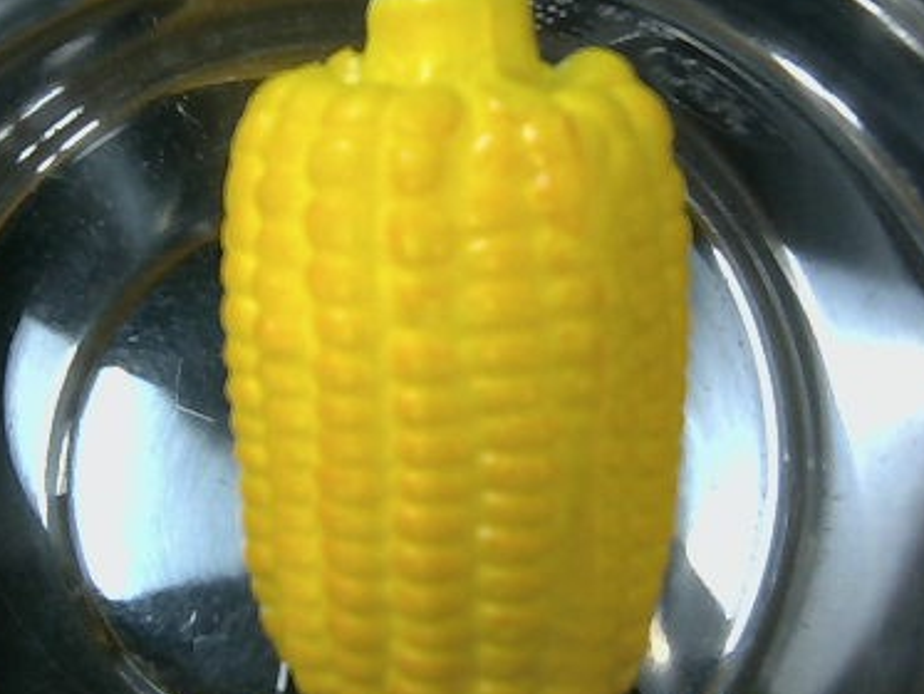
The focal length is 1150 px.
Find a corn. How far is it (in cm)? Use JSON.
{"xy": [457, 209], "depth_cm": 12.2}
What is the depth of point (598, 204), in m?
0.124
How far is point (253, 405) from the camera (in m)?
0.137
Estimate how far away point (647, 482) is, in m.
0.136
